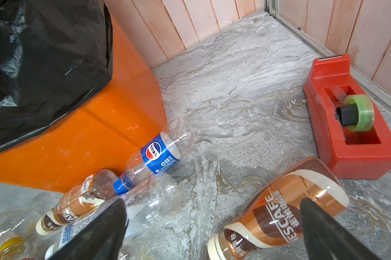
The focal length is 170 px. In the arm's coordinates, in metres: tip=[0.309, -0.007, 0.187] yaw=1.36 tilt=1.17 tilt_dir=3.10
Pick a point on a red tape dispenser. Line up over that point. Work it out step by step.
Red tape dispenser: at (350, 122)
Going straight down, the gripper lands at: (253, 231)
Offset right in the picture ≈ 0.129 m
Offset up in the picture ≈ 0.092 m
Picture right, in the arm's axes = (cos(yaw), sin(yaw)) = (cos(1.36), sin(1.36)) = (0.209, 0.978)
Picture up, in the arm's axes = (-sin(yaw), cos(yaw)) = (-0.978, 0.209)
Move = offset right · picture right + offset up · picture up = 0.129 · (0.209, 0.978) + 0.092 · (-0.978, 0.209) = (-0.063, 0.145) m
Target = tip + move = (0.309, -0.007) + (-0.063, 0.145) = (0.246, 0.138) m
Length of the move = √((-0.063)² + 0.145²) = 0.158 m
Lined up before the move (within 0.02 m)? 0.158 ≥ 0.02, so no
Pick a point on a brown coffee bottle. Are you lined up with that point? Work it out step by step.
Brown coffee bottle: at (286, 212)
Going straight down, the gripper lands at: (253, 231)
Offset right in the picture ≈ 0.038 m
Offset up in the picture ≈ 0.013 m
Picture right, in the arm's axes = (cos(yaw), sin(yaw)) = (cos(1.36), sin(1.36)) = (0.209, 0.978)
Picture up, in the arm's axes = (-sin(yaw), cos(yaw)) = (-0.978, 0.209)
Move = offset right · picture right + offset up · picture up = 0.038 · (0.209, 0.978) + 0.013 · (-0.978, 0.209) = (-0.005, 0.040) m
Target = tip + move = (0.309, -0.007) + (-0.005, 0.040) = (0.304, 0.033) m
Length of the move = √((-0.005)² + 0.040²) = 0.040 m
Lined up (within 0.02 m)? 0.040 ≥ 0.02, so no
